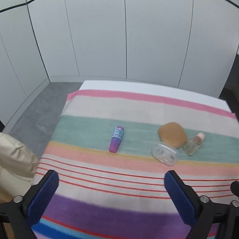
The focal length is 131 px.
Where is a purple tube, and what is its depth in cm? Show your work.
Pixel: (117, 142)
Edge pixels: (111, 152), (121, 127)
Apparent span = √((121 - 111)² + (152 - 127)²) = 27 px
Physical span ≈ 5.7 cm
Distance = focal length × physical span / apparent span = 131 × 5.7 / 27 = 27.7 cm
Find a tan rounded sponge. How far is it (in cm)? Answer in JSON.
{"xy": [172, 135], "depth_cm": 25.4}
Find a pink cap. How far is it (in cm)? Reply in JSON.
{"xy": [201, 135], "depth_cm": 23.9}
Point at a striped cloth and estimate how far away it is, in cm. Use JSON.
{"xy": [133, 195], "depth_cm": 20.6}
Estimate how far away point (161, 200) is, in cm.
19.5
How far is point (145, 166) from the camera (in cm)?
23.6
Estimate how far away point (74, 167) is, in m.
0.24
